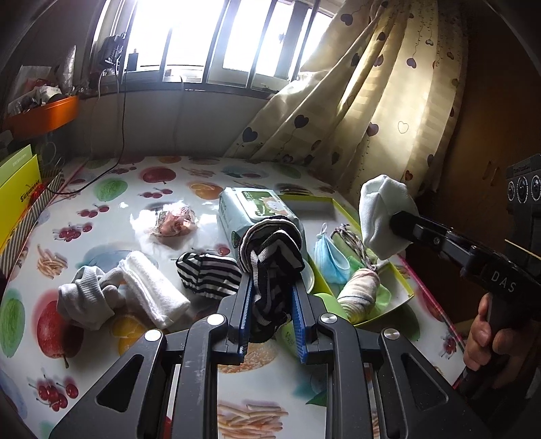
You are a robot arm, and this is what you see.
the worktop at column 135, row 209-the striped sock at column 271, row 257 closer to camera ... The striped sock.
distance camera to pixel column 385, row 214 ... 13.2 centimetres.
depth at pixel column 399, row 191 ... 13.1 centimetres.
